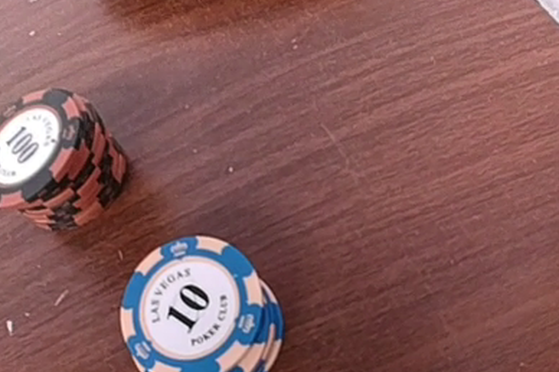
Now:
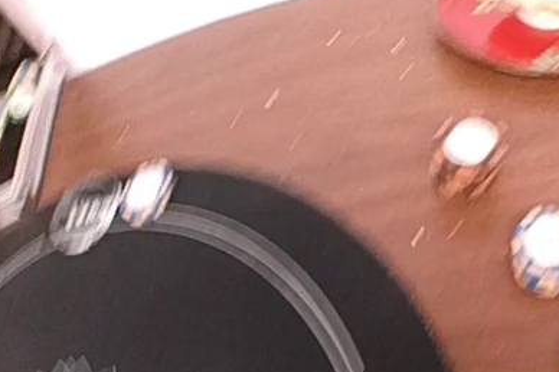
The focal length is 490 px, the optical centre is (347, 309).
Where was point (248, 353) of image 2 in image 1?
out of view
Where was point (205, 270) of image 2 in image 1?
out of view
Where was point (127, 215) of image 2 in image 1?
out of view
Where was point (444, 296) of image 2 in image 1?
out of view
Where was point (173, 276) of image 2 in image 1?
out of view
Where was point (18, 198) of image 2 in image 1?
out of view
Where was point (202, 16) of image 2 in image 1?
out of view
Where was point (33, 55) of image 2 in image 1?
out of view
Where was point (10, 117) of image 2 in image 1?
out of view
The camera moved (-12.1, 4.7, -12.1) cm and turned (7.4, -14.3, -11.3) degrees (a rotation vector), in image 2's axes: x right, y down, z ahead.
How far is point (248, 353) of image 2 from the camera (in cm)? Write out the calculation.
Same point in image 1: out of view, so can't triangulate
Depth by eye ~ 27.4 cm
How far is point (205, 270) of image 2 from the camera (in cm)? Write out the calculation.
Same point in image 1: out of view, so can't triangulate
Depth by eye ~ 30.2 cm
